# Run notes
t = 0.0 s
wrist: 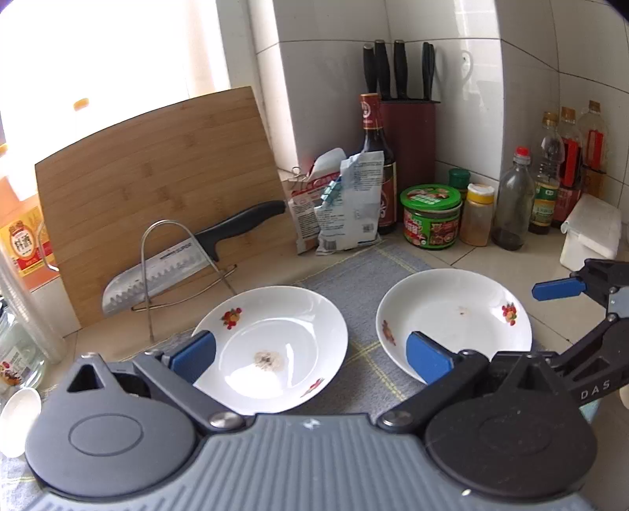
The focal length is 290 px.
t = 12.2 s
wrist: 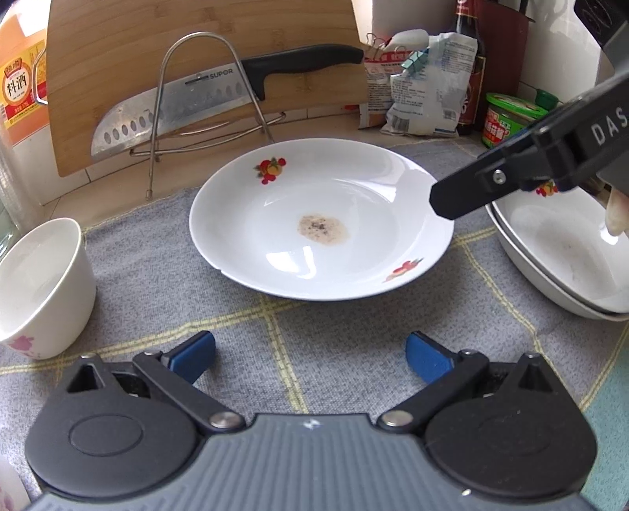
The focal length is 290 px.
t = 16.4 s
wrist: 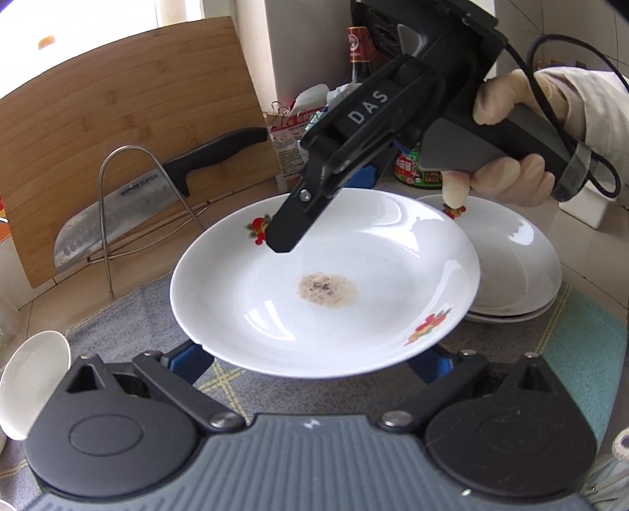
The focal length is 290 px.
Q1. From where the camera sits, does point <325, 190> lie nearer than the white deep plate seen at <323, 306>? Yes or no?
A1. Yes

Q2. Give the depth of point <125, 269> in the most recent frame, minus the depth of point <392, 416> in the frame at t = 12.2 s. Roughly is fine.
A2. 26 cm

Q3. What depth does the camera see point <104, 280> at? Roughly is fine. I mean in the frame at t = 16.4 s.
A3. 31 cm

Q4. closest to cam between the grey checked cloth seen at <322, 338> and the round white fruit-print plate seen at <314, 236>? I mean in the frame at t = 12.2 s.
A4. The grey checked cloth

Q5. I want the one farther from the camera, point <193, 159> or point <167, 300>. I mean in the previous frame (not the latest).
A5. Point <193, 159>

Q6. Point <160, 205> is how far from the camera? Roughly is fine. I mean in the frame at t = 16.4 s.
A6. 29 cm

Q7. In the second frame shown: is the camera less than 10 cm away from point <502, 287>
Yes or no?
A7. No

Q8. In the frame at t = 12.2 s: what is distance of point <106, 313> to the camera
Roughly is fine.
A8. 16 cm

